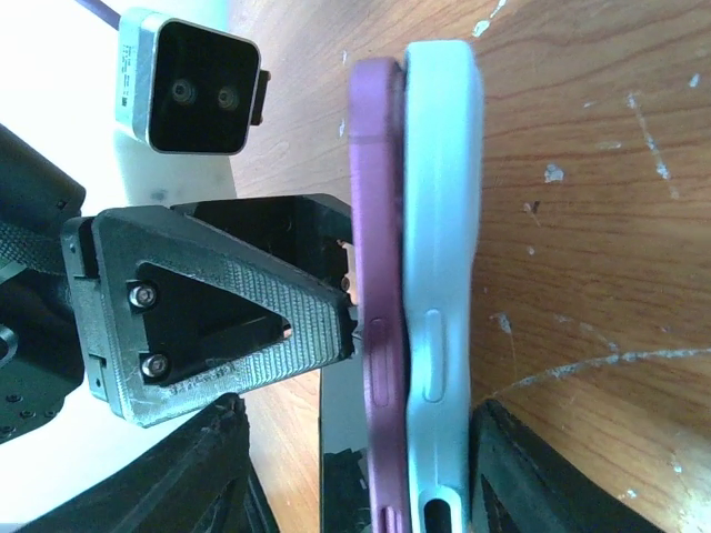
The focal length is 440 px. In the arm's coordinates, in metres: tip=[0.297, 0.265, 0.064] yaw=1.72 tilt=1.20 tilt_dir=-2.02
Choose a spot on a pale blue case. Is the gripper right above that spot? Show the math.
Pale blue case: at (446, 91)
Where the gripper would land: (546, 388)
Gap right in the picture: about 0.031 m (measured in the arm's xy plane; from this camera angle, the point appears left of the landing spot)
Gap up in the picture: about 0.059 m
Picture right, in the arm's axes = (cos(yaw), sin(yaw)) = (cos(1.72), sin(1.72)) = (-0.149, 0.989)
Picture up, in the arm's axes = (-sin(yaw), cos(yaw)) = (-0.989, -0.149)
Move = gap right * picture right + gap up * picture up = 0.031 * (-0.149, 0.989) + 0.059 * (-0.989, -0.149) = (-0.063, 0.022) m
Goal = tip + move = (0.297, 0.265) + (-0.063, 0.022) = (0.234, 0.287) m
Distance to move = sqrt((-0.063)^2 + 0.022^2) = 0.067 m
Lined up (within 0.02 m)? 0.067 >= 0.02, so no
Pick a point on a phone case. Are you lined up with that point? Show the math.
Phone case: at (376, 89)
Where the gripper would land: (546, 388)
Gap right in the picture: about 0.025 m (measured in the arm's xy plane; from this camera angle, the point appears left of the landing spot)
Gap up in the picture: about 0.060 m
Picture right, in the arm's axes = (cos(yaw), sin(yaw)) = (cos(1.72), sin(1.72)) = (-0.149, 0.989)
Picture up, in the arm's axes = (-sin(yaw), cos(yaw)) = (-0.989, -0.149)
Move = gap right * picture right + gap up * picture up = 0.025 * (-0.149, 0.989) + 0.060 * (-0.989, -0.149) = (-0.063, 0.016) m
Goal = tip + move = (0.297, 0.265) + (-0.063, 0.016) = (0.234, 0.281) m
Distance to move = sqrt((-0.063)^2 + 0.016^2) = 0.065 m
Lined up (within 0.02 m)? 0.065 >= 0.02, so no
